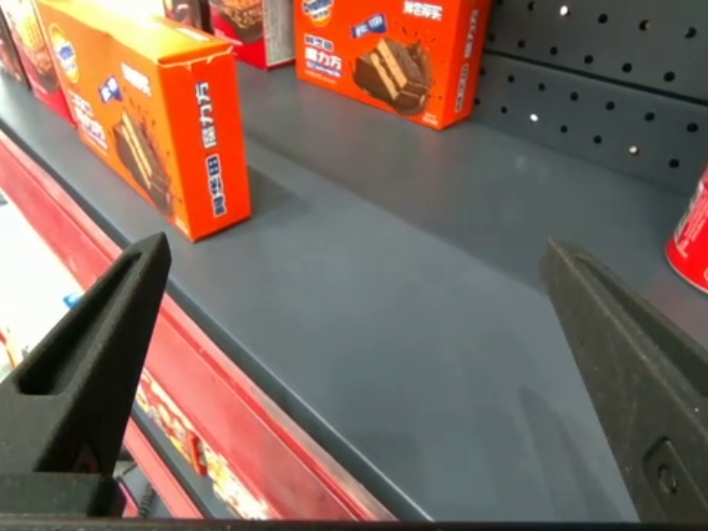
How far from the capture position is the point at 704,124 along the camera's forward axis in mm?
323

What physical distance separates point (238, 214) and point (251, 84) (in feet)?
0.746

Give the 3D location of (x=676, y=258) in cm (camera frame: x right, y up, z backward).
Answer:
(17.9, 0.4, -28.0)

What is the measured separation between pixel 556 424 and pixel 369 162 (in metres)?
0.217

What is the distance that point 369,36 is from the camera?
0.411 metres

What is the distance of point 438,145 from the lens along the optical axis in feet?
1.252

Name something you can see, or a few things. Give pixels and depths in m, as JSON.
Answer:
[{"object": "orange box", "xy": [149, 120], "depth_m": 0.255}, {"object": "grey shelf board", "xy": [415, 339], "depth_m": 0.241}]

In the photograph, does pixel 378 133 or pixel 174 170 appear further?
pixel 378 133

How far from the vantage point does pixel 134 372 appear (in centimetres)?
9.7

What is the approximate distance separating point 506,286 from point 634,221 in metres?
0.114

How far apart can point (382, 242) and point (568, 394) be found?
0.411ft

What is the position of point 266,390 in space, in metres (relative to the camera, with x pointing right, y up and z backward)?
(-0.039, -0.055, -0.211)

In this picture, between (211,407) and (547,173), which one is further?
(547,173)

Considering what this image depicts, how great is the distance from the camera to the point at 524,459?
0.201 meters

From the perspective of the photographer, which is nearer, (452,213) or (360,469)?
(360,469)

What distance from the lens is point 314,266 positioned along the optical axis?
0.268 m

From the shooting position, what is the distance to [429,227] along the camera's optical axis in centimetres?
30.3

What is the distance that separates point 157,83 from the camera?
9.08 inches
